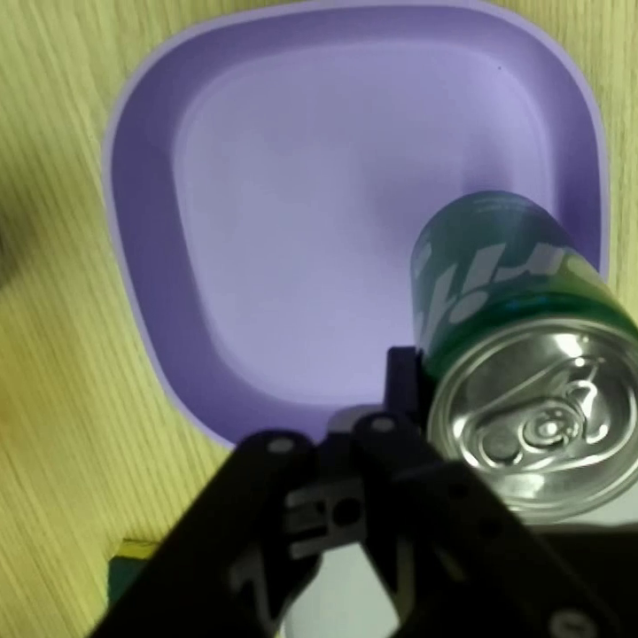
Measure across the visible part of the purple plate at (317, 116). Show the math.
Real size ≈ 18.0 cm
Edges: (122, 272), (601, 125)
Size in pixels = √((601 − 122)² + (272 − 125)²) = 501 px
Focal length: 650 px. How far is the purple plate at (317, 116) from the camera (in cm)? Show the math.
Distance = focal length × real size ÷ size in pixels = 650 × 18.0 ÷ 501 = 23.4 cm
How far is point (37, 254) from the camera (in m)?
0.276
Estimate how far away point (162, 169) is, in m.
0.255
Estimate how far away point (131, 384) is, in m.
0.302
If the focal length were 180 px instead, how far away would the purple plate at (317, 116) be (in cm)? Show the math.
Distance = focal length × real size ÷ size in pixels = 180 × 18.0 ÷ 501 = 6.5 cm
